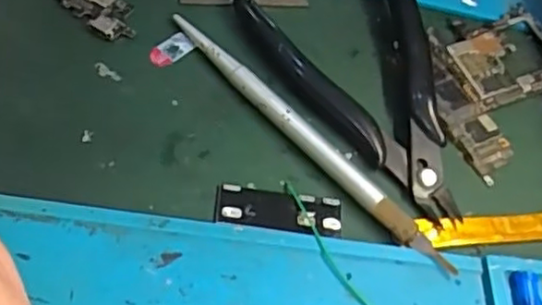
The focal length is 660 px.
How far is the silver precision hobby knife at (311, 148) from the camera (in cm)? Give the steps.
Edge pixels: (174, 15), (455, 275)
Real size across the line of sight: about 14.3 cm
Size in pixels = sqrt((455 - 174)^2 + (275 - 15)^2) = 383 px
Depth = focal length * real size / size in pixels = 660 * 14.3 / 383 = 24.6 cm
